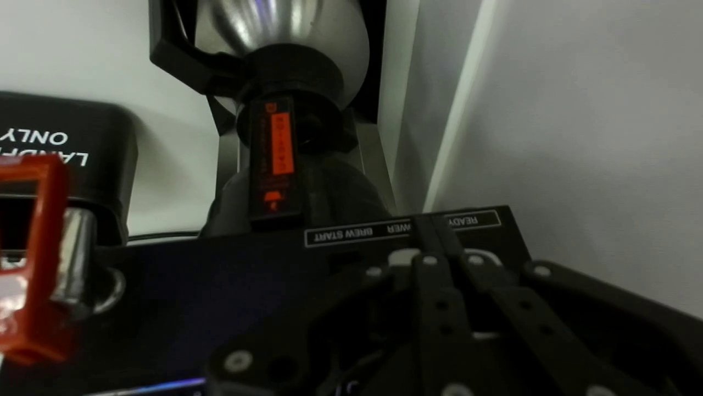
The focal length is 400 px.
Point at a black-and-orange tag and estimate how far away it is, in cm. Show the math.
Position in the image: (277, 159)
Edges: (251, 165), (295, 161)
Size in the image = sqrt((295 - 251)^2 + (165 - 161)^2) = 44 px
Physical size: about 2.2 cm
Depth = focal length * physical size / size in the image = 400 * 2.2 / 44 = 20.0 cm
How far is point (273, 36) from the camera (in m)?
0.351
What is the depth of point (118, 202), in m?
0.460
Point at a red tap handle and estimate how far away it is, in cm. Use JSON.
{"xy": [38, 264], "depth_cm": 12.1}
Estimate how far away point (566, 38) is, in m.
0.236
